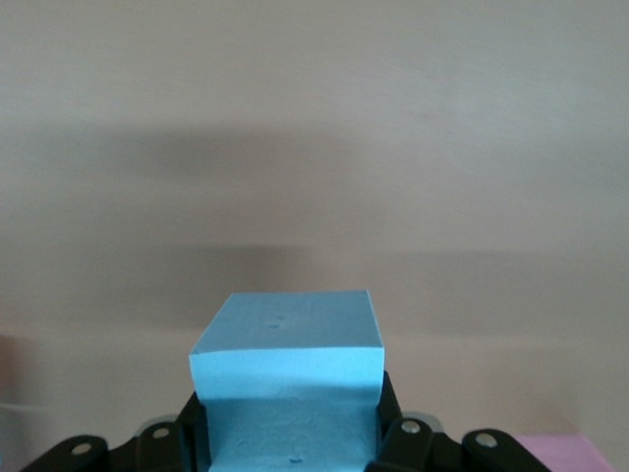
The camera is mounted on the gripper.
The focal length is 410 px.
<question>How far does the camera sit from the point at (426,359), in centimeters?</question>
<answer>30.0 centimeters.</answer>
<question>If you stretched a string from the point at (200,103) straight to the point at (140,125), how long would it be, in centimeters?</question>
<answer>4.3 centimeters.</answer>
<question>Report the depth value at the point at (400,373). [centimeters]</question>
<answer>30.4 centimeters.</answer>
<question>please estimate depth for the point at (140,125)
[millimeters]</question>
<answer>264 millimeters.</answer>
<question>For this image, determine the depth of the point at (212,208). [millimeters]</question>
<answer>277 millimeters.</answer>
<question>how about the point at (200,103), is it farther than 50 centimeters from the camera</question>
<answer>No.</answer>
